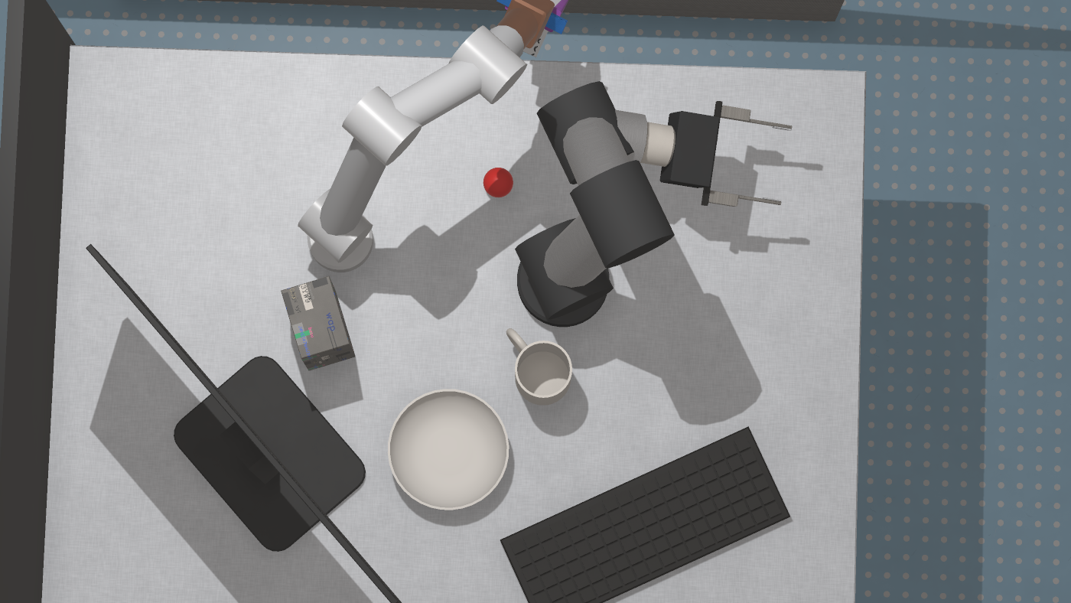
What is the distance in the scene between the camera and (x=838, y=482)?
171.60 inches

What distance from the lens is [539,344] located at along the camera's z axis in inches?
168.98

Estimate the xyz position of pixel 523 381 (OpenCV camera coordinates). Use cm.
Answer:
(-1.6, 10.5, 437.0)

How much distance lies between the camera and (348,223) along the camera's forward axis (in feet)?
13.76

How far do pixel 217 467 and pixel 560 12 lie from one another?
751 millimetres

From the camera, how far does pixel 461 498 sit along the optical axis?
433.4 centimetres

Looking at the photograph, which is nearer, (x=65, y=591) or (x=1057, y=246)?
(x=65, y=591)

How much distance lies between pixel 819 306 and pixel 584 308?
31.3cm

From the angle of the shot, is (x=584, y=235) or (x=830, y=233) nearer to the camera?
(x=584, y=235)

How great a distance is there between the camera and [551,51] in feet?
16.55

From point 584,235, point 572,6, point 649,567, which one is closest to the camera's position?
point 584,235

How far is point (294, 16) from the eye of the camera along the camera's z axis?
5.05 m

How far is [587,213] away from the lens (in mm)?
3987

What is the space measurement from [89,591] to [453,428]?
0.52m

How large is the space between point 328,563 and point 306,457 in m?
0.14

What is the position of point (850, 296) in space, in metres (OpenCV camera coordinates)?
(0.416, -0.007, 4.389)

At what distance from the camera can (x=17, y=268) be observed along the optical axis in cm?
404.0
